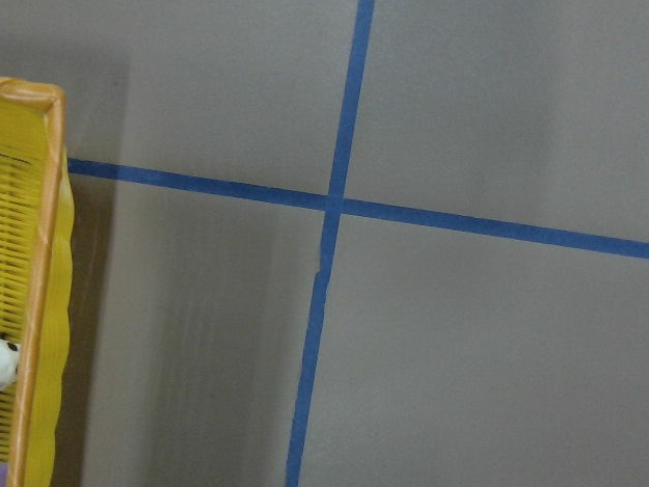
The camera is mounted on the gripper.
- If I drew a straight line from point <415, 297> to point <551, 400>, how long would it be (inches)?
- 4.3 inches.
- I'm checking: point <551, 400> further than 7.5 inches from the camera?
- Yes.
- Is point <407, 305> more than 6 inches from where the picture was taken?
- Yes.
